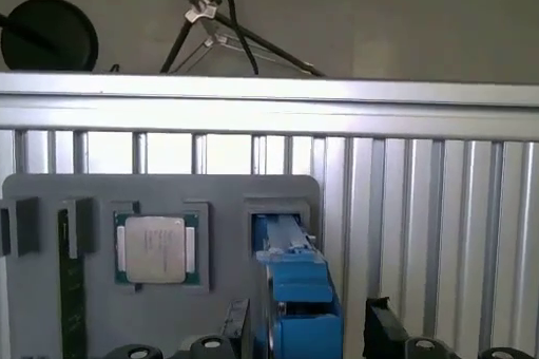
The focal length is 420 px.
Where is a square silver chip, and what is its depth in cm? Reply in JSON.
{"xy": [154, 238], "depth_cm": 25.9}
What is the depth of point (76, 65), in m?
1.07
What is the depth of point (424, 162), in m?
0.28
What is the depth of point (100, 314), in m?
0.28
